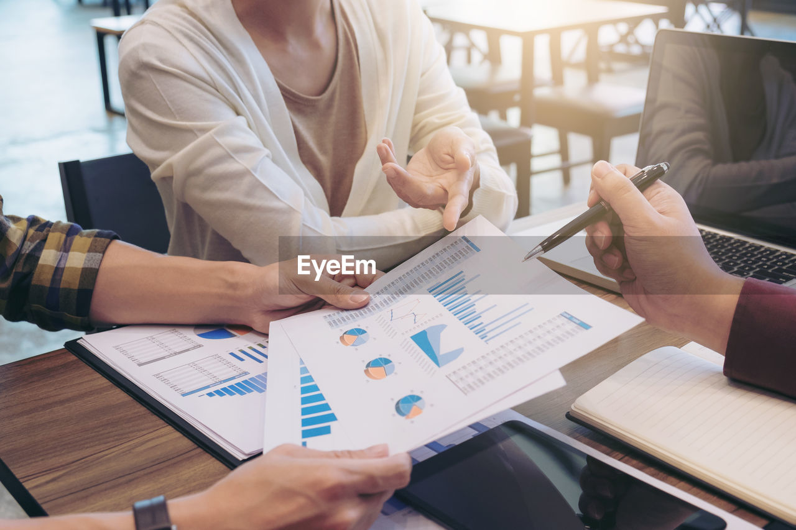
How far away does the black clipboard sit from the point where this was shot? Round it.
106 cm
